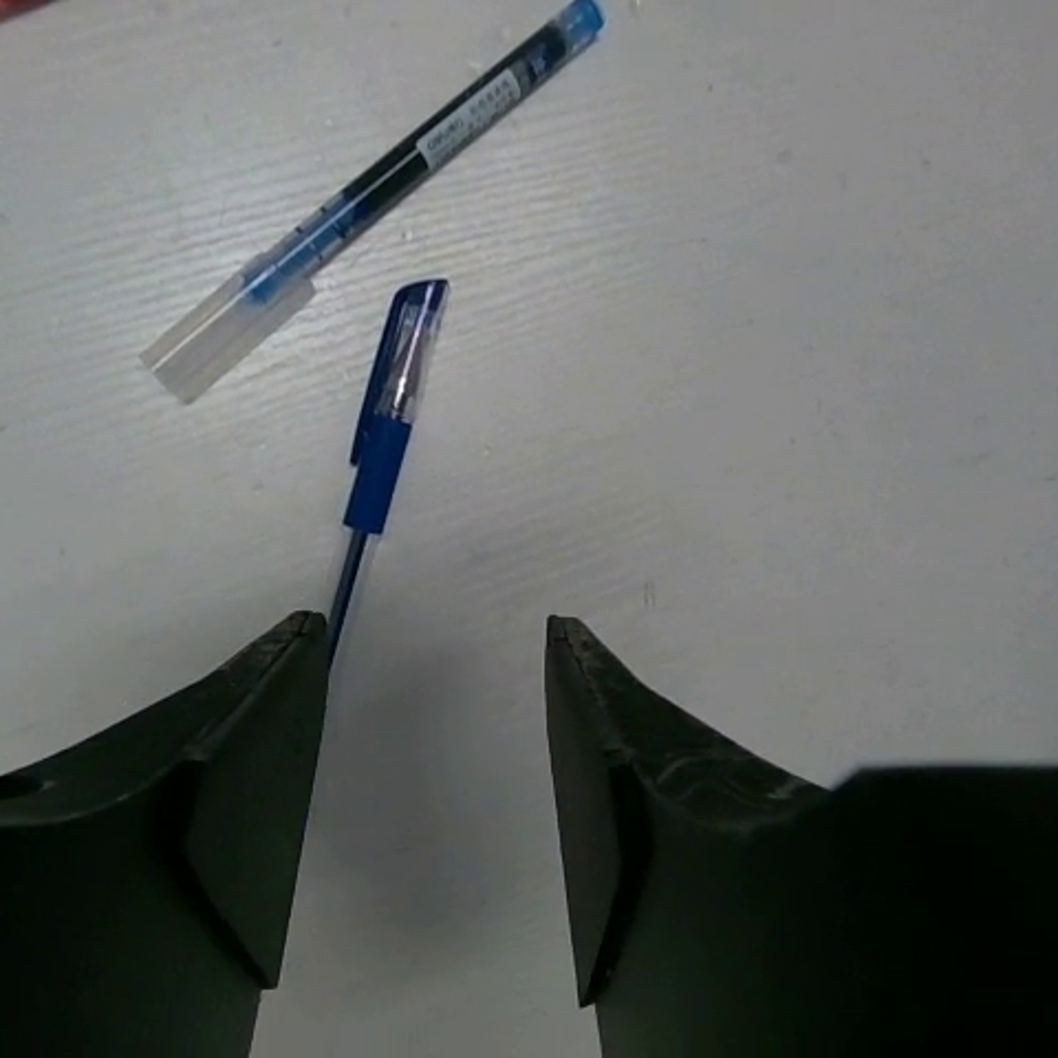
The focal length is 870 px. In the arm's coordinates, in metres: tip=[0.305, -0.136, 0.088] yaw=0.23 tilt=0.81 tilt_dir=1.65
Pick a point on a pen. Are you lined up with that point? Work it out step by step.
Pen: pixel (272, 287)
Spot straight below the gripper: (399, 575)
Offset right in the picture ≈ -0.030 m
Offset up in the picture ≈ 0.072 m
Picture right, in the arm's axes = (cos(yaw), sin(yaw)) = (cos(0.23), sin(0.23)) = (0.974, 0.228)
Picture up, in the arm's axes = (-sin(yaw), cos(yaw)) = (-0.228, 0.974)
Move = offset right * picture right + offset up * picture up = -0.030 * (0.974, 0.228) + 0.072 * (-0.228, 0.974) = (-0.046, 0.063) m
Target = tip + move = (0.305, -0.136) + (-0.046, 0.063) = (0.259, -0.073) m
Distance to move = sqrt((-0.046)^2 + 0.063^2) = 0.078 m
Lined up (within 0.02 m)? 0.078 >= 0.02, so no
